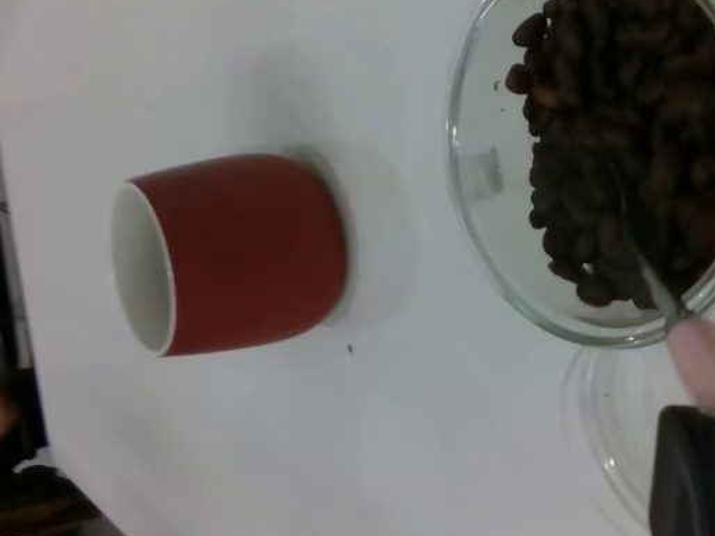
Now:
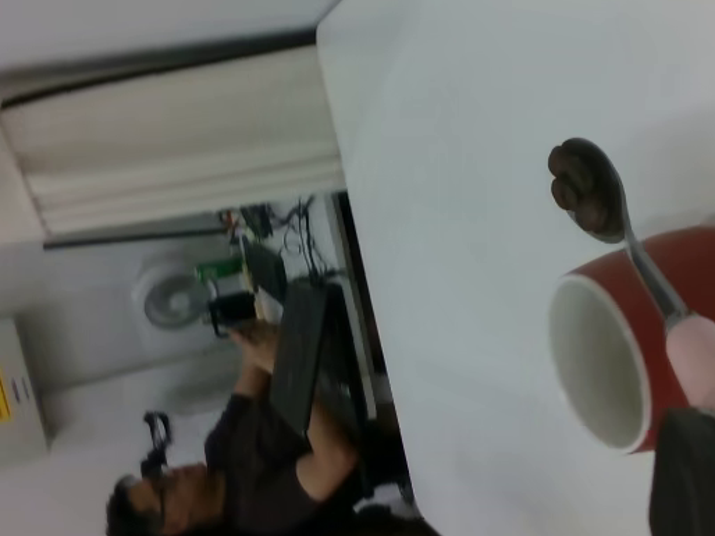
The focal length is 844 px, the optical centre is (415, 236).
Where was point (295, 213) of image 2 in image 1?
out of view
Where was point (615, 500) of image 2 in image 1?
[206, 426]
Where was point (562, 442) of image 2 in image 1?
[169, 373]
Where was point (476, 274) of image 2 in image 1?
[107, 205]
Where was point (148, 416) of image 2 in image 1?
out of view
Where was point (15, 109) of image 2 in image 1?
out of view
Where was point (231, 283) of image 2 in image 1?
out of view
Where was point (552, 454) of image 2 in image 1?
[161, 386]
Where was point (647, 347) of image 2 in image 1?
[178, 252]
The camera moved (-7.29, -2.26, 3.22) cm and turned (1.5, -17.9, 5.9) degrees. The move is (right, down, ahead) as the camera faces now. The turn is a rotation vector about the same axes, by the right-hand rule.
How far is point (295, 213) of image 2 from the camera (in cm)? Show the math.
Match in image 1: out of view, so can't triangulate
Depth by eye ≈ 159.1 cm
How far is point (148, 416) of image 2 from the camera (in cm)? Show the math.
Match in image 1: out of view, so can't triangulate
Depth by eye ≈ 271.5 cm
